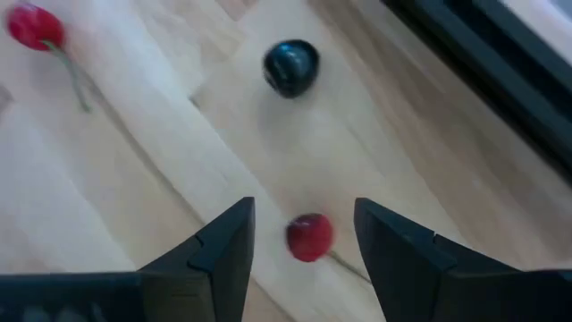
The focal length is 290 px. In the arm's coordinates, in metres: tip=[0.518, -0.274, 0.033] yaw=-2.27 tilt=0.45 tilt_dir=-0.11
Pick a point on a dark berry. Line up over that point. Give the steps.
Dark berry: pixel (290, 66)
Going straight down, the gripper lands at: (322, 201)
Error right in the picture ≈ -0.010 m
Error up in the picture ≈ 0.057 m
Picture right, in the arm's axes = (cos(yaw), sin(yaw)) = (cos(-2.27), sin(-2.27)) = (-0.644, -0.765)
Picture up, in the arm's axes = (-sin(yaw), cos(yaw)) = (0.765, -0.644)
Move = error right * picture right + error up * picture up = -0.010 * (-0.644, -0.765) + 0.057 * (0.765, -0.644) = (0.050, -0.029) m
New position = tip + move = (0.518, -0.274) + (0.050, -0.029) = (0.568, -0.303) m
Length of the move = sqrt(0.050^2 + (-0.029)^2) = 0.058 m
Lined up before moving (within 0.02 m)? 0.058 >= 0.02, so no
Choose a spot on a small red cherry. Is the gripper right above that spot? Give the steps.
Small red cherry: pixel (309, 237)
Going straight down, the gripper lands at: (322, 201)
Error right in the picture ≈ -0.004 m
Error up in the picture ≈ -0.014 m
Picture right, in the arm's axes = (cos(yaw), sin(yaw)) = (cos(-2.27), sin(-2.27)) = (-0.644, -0.765)
Picture up, in the arm's axes = (-sin(yaw), cos(yaw)) = (0.765, -0.644)
Move = error right * picture right + error up * picture up = -0.004 * (-0.644, -0.765) + (-0.014) * (0.765, -0.644) = (-0.008, 0.012) m
New position = tip + move = (0.518, -0.274) + (-0.008, 0.012) = (0.510, -0.262) m
Length of the move = sqrt((-0.008)^2 + 0.012^2) = 0.014 m
Lined up (within 0.02 m)? 0.014 < 0.02, so yes
